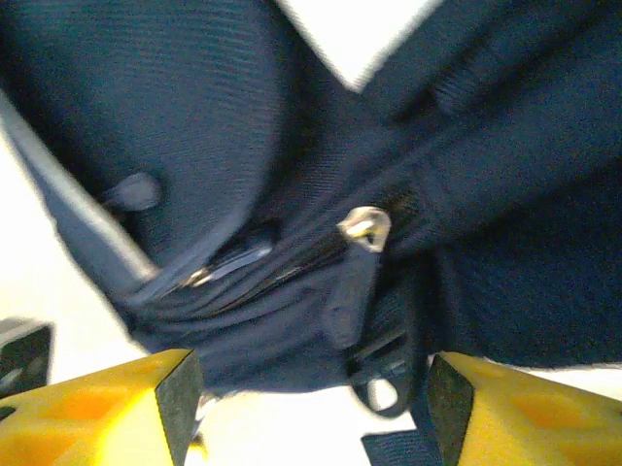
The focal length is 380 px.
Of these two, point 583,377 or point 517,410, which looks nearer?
point 517,410

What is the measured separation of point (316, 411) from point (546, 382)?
0.19 m

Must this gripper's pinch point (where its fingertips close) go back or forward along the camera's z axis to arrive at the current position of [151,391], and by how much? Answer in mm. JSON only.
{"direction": "back", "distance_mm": 24}

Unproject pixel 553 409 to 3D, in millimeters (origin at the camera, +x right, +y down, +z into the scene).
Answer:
(45, 33, 69)

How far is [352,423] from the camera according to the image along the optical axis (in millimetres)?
223

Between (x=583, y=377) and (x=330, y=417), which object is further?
(x=330, y=417)

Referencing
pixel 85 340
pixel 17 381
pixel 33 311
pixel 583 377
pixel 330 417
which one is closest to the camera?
pixel 583 377

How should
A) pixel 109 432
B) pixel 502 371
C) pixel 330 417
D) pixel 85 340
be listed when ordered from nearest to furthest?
pixel 109 432 → pixel 502 371 → pixel 330 417 → pixel 85 340

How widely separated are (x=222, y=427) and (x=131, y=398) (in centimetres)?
25.9

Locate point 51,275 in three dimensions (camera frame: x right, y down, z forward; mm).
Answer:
(-293, 50, 431)

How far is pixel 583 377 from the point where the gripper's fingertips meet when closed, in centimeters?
12.8

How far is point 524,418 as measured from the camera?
0.06 meters

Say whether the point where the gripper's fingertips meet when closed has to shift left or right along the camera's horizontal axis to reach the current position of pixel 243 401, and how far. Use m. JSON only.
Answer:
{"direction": "left", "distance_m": 0.048}

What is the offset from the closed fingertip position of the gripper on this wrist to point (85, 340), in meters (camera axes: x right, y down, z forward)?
(-0.242, 0.083, 0.313)

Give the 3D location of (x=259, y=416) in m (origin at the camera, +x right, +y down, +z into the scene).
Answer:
(-0.034, 0.130, 0.267)

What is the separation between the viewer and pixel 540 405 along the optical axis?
2.78 inches

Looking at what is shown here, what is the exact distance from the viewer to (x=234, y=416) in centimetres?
28.2

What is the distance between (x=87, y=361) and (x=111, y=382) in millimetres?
410

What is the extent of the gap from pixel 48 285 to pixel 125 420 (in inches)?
18.45

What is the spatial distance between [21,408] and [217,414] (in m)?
0.26

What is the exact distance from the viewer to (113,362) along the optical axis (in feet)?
1.24

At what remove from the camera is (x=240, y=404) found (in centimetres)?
27.6

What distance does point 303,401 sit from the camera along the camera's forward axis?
24.2cm

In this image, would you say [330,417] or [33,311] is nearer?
[330,417]

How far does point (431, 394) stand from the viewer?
0.09 metres

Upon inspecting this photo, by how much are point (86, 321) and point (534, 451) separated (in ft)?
1.44

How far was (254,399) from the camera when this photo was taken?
268mm
